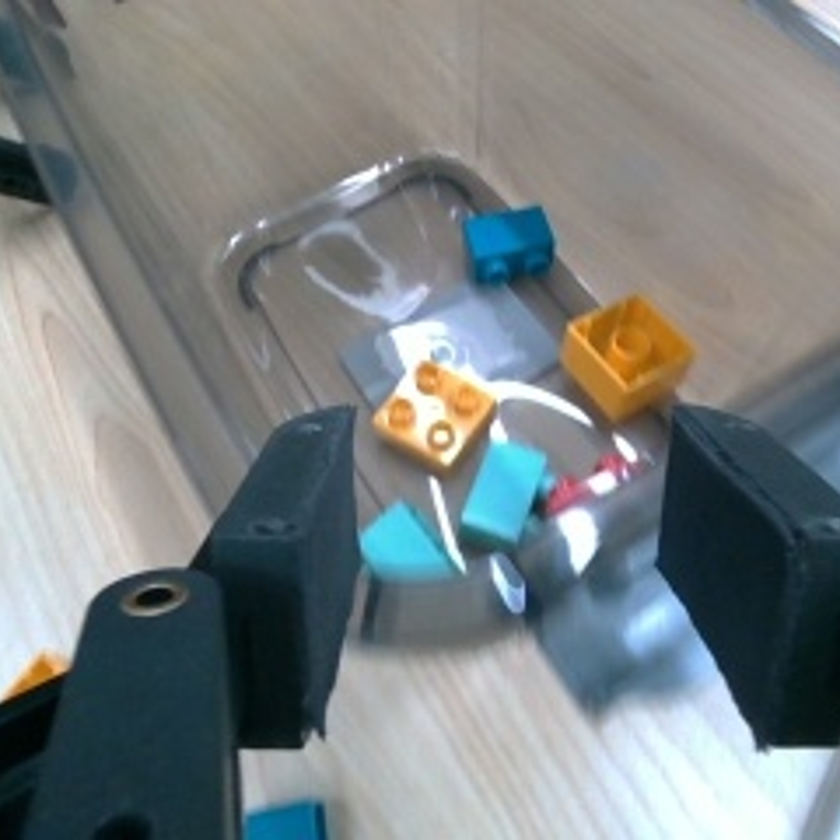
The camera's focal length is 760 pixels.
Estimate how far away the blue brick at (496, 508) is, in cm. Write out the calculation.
True size: about 3.4 cm
Opposite edges: (483, 543), (522, 446)
Size in the image = sqrt((522 - 483)^2 + (543 - 446)^2) = 105 px
Depth = focal length * true size / size in the image = 760 * 3.4 / 105 = 24.6 cm
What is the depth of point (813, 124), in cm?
17.6
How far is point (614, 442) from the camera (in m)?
0.265
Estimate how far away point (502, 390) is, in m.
0.275
